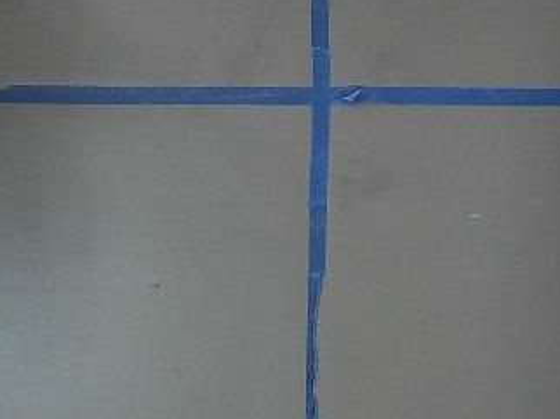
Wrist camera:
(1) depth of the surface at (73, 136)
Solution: The depth is 18.0 in.
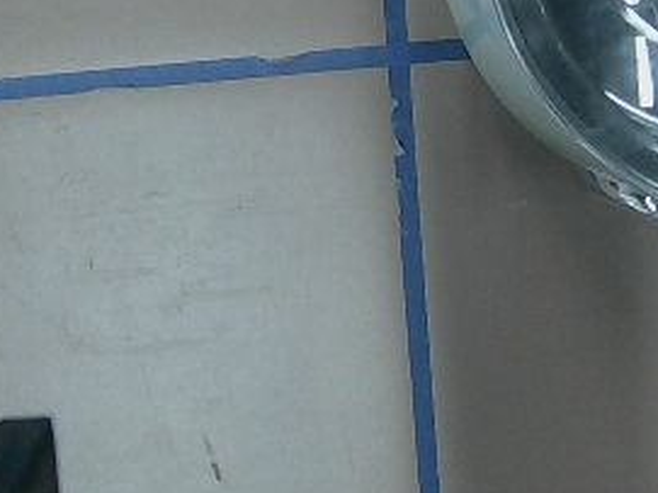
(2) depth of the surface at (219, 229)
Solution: The depth is 20.8 in.
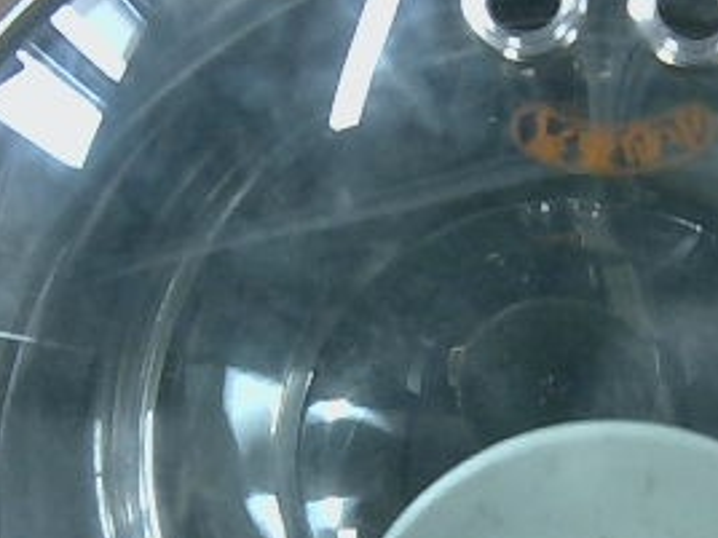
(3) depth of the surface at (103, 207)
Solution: The depth is 7.9 in.
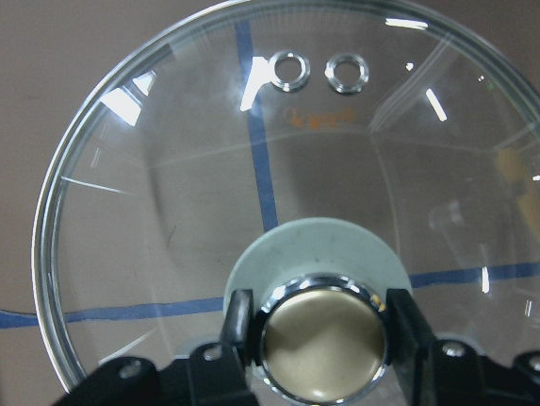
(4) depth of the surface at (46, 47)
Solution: The depth is 11.5 in.
